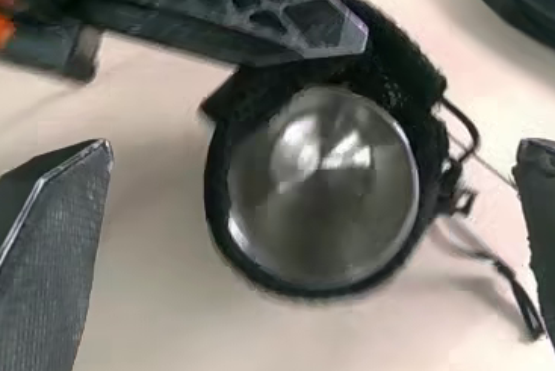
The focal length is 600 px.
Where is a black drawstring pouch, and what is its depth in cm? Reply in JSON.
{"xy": [418, 88], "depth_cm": 16.2}
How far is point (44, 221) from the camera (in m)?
0.07
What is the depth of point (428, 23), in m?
0.35
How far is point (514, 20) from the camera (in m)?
0.35
